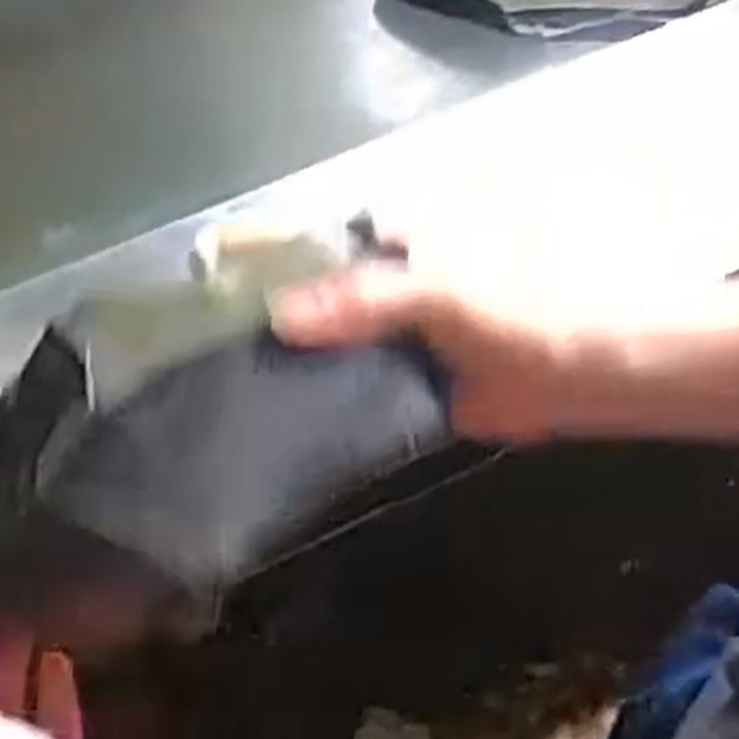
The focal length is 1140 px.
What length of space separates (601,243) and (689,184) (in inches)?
3.22

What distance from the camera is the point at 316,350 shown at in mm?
452

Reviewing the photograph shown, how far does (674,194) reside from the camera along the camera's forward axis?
869mm

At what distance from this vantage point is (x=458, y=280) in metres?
0.86

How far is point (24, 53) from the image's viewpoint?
98.1 centimetres

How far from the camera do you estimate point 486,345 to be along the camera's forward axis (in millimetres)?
467

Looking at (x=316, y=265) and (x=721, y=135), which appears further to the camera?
(x=721, y=135)

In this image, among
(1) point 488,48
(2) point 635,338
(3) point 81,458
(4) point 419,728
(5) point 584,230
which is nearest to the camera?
(3) point 81,458

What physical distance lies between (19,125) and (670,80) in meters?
0.55

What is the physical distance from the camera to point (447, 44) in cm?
99.3

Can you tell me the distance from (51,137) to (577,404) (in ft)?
2.17

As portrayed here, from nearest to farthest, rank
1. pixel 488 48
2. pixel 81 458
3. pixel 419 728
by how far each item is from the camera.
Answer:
1. pixel 81 458
2. pixel 488 48
3. pixel 419 728

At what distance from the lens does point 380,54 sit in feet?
3.26

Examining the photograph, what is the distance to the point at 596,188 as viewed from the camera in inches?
34.81

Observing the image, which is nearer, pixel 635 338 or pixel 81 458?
pixel 81 458

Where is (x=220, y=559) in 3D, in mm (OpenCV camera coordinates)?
(-57, 72, 438)

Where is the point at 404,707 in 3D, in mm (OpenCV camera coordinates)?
(44, 436, 1493)

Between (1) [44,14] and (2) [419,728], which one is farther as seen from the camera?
(2) [419,728]

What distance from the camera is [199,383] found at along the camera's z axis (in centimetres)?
43.8

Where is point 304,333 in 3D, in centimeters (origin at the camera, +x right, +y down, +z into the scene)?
(-2.6, -1.4, 45.3)

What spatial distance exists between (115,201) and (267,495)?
628 millimetres

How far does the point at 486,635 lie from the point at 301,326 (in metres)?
1.16

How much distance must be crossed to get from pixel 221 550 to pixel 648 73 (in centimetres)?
63.4
